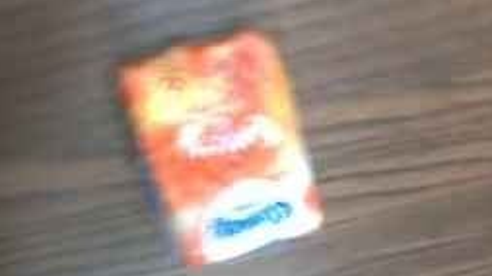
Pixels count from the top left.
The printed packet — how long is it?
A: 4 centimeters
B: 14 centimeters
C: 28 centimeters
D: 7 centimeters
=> D
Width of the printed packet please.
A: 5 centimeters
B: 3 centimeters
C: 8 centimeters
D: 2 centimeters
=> A
